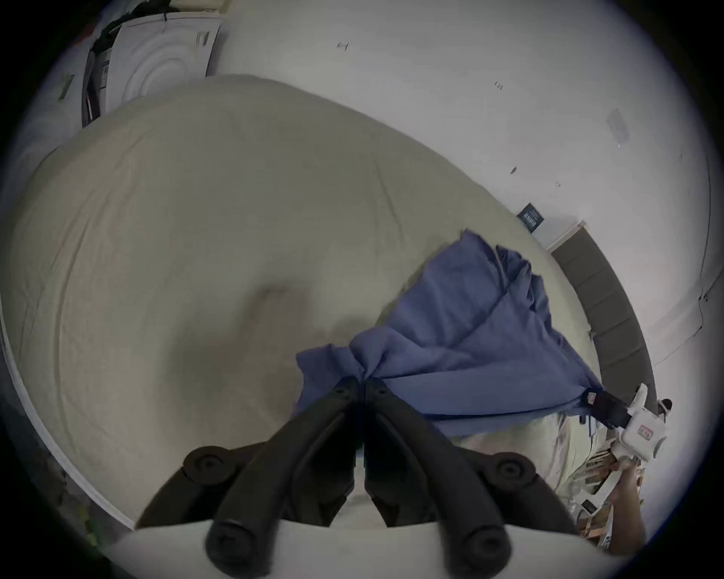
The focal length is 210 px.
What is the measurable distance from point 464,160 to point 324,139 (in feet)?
2.68

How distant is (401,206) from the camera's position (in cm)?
29.5

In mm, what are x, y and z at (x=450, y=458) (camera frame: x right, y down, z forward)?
(27, 51, 48)

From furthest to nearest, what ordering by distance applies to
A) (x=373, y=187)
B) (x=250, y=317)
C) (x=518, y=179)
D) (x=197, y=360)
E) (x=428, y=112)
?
1. (x=518, y=179)
2. (x=428, y=112)
3. (x=373, y=187)
4. (x=250, y=317)
5. (x=197, y=360)

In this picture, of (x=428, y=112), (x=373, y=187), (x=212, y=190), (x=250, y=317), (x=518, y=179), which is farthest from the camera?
(x=518, y=179)

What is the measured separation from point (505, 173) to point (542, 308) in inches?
34.32

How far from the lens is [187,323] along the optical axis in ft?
0.36

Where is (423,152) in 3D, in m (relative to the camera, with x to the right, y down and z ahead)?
(0.211, -0.480, 0.627)

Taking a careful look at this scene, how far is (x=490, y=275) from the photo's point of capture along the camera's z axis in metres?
0.29

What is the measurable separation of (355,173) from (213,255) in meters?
0.24

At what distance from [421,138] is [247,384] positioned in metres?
1.06

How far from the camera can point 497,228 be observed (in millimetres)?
513

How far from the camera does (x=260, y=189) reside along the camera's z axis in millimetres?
194

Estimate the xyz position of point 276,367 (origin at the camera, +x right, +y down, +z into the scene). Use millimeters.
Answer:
(-55, 49, 124)

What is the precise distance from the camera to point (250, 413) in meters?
0.10

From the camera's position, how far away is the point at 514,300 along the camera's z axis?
0.29 m

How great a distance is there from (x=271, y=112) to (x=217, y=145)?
0.22m

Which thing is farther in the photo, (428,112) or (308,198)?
(428,112)

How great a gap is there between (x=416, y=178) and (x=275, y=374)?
43.9 centimetres

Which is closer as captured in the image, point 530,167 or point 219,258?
point 219,258

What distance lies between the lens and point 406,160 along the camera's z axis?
45.6 cm

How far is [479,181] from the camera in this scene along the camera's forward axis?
2.908 ft

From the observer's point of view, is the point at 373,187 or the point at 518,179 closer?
the point at 373,187
